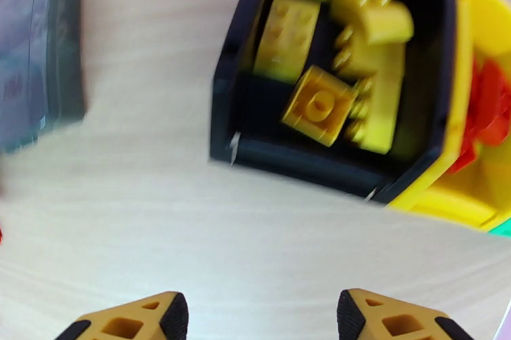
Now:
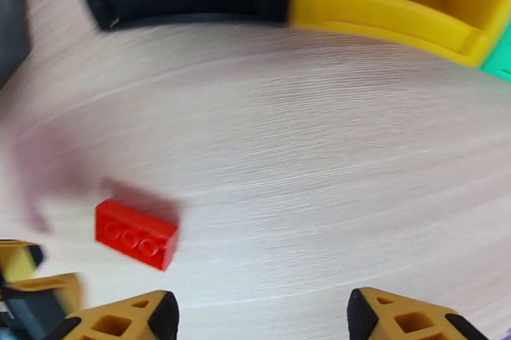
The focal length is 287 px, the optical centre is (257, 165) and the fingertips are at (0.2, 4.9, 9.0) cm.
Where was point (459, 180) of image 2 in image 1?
[448, 296]
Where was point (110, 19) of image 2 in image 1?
[230, 157]
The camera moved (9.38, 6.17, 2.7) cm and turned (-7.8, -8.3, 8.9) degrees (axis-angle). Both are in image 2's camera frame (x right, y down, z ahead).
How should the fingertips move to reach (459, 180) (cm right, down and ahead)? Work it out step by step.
Same point in image 1: (448, 296)
Lens distortion: too large to triangulate
Depth ≈ 17.4 cm
Right of the camera ≈ 15.3 cm
Down from the camera ≈ 1.2 cm
Offset = (right, down, depth) - fingertips = (15.3, 1.2, 17.4) - (0.2, 4.9, 9.0) = (15.1, -3.7, 8.4) cm
Would closing now pinch that exact spot? no
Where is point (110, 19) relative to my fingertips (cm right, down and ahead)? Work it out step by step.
Same point in image 1: (230, 157)
Lens distortion: too large to triangulate
Depth ≈ 13.5 cm
Right of the camera ≈ -8.8 cm
Down from the camera ≈ -8.7 cm
Offset = (right, down, depth) - fingertips = (-8.8, -8.7, 13.5) - (0.2, 4.9, 9.0) = (-9.0, -13.6, 4.5) cm
Would closing now pinch that exact spot? no
